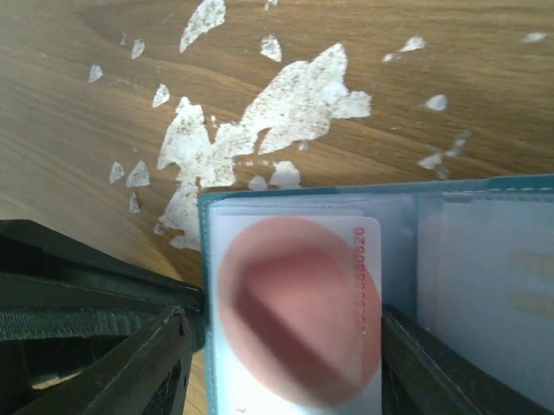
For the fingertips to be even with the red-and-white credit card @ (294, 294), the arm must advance 0.005 meters.
